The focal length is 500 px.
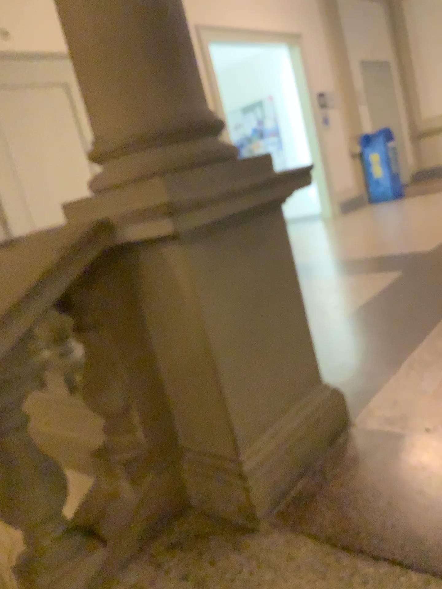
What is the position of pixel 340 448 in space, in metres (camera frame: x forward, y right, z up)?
(1.64, 0.39, -0.52)

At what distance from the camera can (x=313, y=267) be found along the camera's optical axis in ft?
14.0

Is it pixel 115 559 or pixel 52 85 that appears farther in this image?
pixel 52 85

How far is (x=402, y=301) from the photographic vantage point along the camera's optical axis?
2.88m

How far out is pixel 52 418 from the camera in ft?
6.91

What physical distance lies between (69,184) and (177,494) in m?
3.31

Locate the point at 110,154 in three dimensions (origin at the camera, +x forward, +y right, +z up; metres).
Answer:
(1.37, -0.30, 0.37)

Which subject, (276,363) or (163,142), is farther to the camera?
(276,363)

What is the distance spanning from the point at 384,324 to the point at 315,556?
158 centimetres

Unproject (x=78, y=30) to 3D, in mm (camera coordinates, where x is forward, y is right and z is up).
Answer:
(1325, -373, 681)

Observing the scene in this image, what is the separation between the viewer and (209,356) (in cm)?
135

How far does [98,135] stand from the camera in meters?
1.38

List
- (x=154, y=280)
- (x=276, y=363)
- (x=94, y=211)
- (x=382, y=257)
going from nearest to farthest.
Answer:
(x=94, y=211) → (x=154, y=280) → (x=276, y=363) → (x=382, y=257)

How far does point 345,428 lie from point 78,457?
1006 millimetres

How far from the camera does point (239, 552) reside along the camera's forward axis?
1295 mm

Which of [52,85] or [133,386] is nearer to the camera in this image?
[133,386]

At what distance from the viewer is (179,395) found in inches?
58.1

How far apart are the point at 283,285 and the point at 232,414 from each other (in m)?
0.45

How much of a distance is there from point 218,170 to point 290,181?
222mm

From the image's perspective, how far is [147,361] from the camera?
4.84 feet

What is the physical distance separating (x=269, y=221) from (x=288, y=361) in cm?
45

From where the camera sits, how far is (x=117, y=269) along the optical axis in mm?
1399

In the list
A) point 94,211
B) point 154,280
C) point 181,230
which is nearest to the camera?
point 181,230
